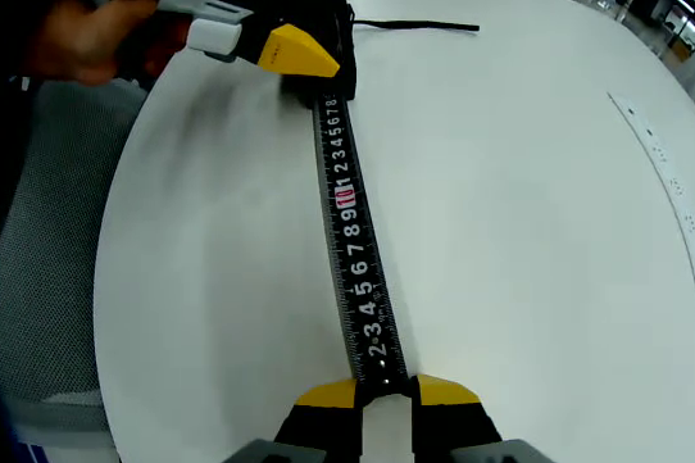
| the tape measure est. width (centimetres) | 2.3 |
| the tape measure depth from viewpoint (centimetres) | 11.7 |
